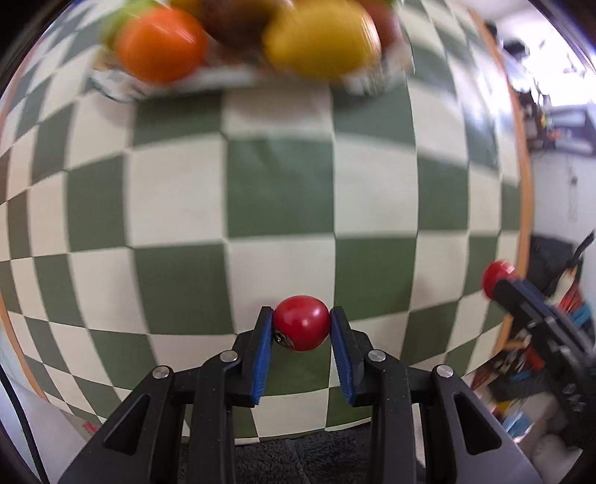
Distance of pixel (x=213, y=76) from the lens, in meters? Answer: Somewhere near 0.117 meters.
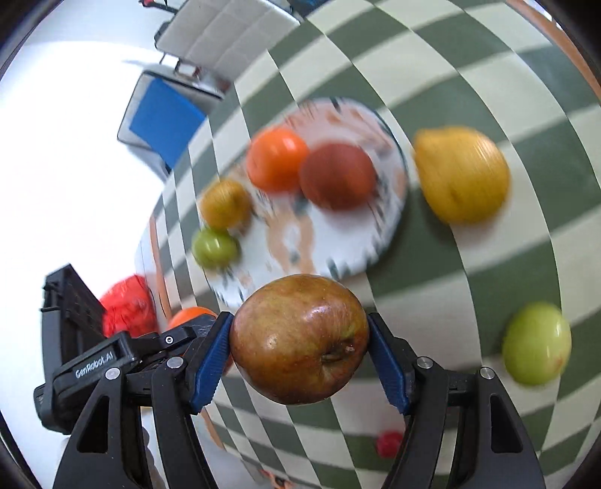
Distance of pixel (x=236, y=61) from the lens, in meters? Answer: Somewhere near 0.668 meters.
